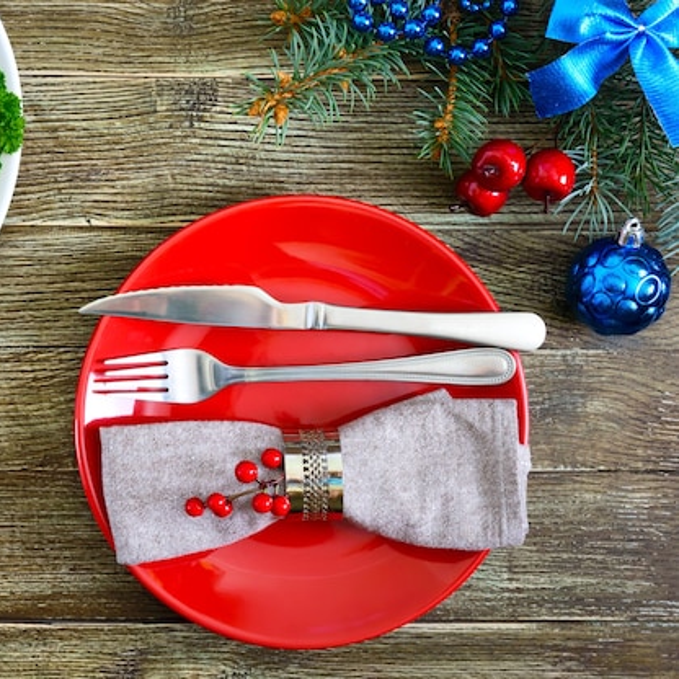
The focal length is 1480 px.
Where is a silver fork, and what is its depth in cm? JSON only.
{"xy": [219, 374], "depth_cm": 71.4}
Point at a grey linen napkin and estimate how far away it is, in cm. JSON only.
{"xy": [384, 479], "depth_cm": 70.4}
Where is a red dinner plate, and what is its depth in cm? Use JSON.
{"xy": [294, 552], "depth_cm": 72.6}
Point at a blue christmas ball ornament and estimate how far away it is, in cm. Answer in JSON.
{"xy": [619, 283], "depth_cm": 69.9}
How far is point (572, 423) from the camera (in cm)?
75.1
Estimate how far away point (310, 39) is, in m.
0.717
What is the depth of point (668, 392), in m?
0.750
